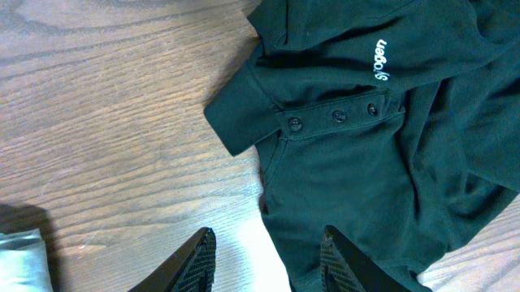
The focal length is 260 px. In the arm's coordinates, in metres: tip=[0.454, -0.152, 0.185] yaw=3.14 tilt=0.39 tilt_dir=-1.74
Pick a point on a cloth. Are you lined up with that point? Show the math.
Cloth: at (369, 97)
Going straight down, the gripper lands at: (248, 164)
Error right in the image ≈ 0.114 m
Error up in the image ≈ 0.070 m
Image right, in the arm's axes = (cos(yaw), sin(yaw)) = (cos(3.14), sin(3.14)) = (-1.000, 0.002)
Image up, in the arm's axes = (-sin(yaw), cos(yaw)) = (-0.002, -1.000)
Move = error right × image right + error up × image up = 0.114 × (-1.000, 0.002) + 0.070 × (-0.002, -1.000) = (-0.114, -0.070) m
Target = tip + move = (0.454, -0.152) + (-0.114, -0.070) = (0.340, -0.222) m
Length of the move = √((-0.114)² + (-0.070)²) = 0.134 m
Lined up (within 0.02 m)? 0.134 ≥ 0.02, so no
